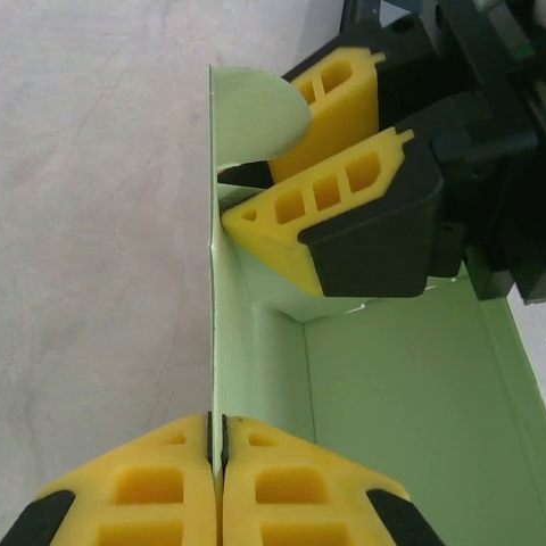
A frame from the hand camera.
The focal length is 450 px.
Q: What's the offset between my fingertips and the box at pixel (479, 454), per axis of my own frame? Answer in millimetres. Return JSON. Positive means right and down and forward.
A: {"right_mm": 95, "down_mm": 58, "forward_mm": 48}
